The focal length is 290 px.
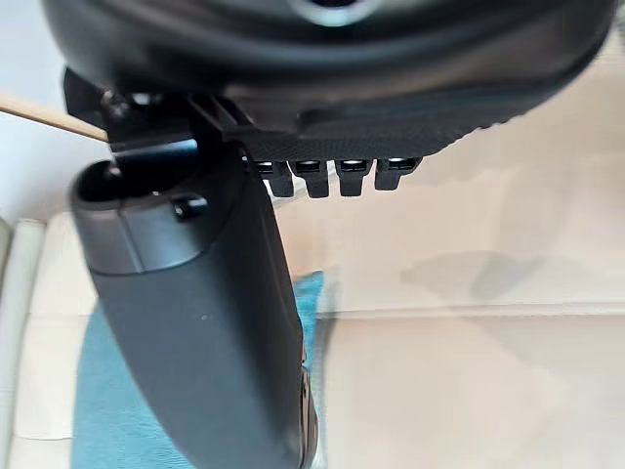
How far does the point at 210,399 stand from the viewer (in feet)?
0.202

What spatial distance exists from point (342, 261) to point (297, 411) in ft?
0.719

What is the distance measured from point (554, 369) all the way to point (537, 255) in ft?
0.239

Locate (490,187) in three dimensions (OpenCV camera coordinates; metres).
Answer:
(0.126, -0.038, 0.219)

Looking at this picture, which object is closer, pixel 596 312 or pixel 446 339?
pixel 596 312

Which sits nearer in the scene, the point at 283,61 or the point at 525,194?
the point at 283,61

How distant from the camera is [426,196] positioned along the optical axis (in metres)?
0.248

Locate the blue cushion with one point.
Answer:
[108, 409]

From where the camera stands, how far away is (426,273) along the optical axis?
0.783ft

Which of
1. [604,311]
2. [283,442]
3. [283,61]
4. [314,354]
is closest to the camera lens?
[283,61]

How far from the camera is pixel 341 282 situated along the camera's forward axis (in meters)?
0.290

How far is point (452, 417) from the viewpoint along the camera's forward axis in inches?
8.32

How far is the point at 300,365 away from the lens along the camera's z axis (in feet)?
0.277

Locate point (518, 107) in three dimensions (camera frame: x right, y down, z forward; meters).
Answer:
(0.034, -0.023, 0.051)

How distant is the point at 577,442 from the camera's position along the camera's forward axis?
171 millimetres

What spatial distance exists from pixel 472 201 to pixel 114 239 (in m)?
0.233

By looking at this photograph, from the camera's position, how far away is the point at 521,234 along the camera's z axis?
20.4 centimetres

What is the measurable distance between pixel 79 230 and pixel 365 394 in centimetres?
26.0
